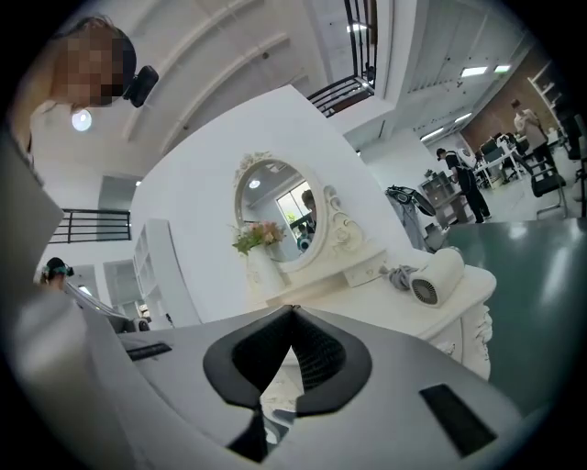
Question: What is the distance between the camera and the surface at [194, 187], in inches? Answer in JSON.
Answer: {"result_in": 37.2}

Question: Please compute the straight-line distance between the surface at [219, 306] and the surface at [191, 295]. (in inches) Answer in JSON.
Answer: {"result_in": 17.0}

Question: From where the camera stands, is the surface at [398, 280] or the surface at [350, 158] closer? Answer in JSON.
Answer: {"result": "surface at [398, 280]"}

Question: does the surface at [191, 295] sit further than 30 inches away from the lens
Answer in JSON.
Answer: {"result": true}

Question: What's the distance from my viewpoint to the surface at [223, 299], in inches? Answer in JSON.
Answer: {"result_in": 34.2}

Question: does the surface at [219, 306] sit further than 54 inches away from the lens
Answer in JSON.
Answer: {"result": false}

